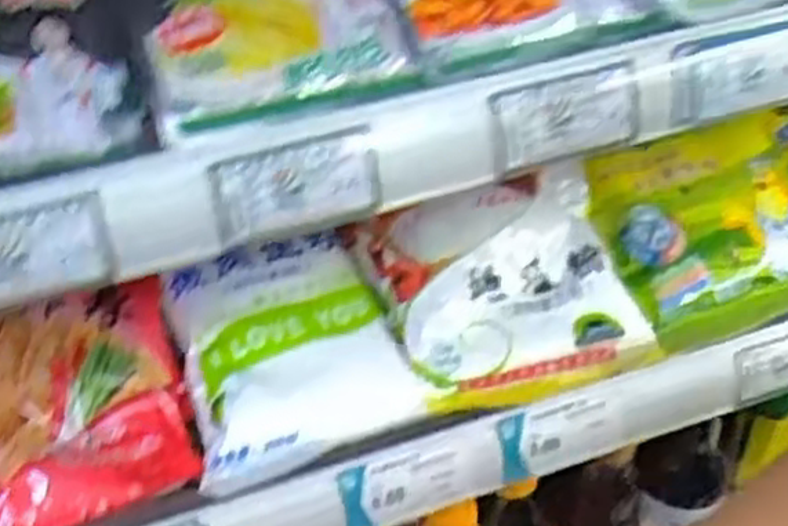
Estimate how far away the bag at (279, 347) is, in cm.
52.3
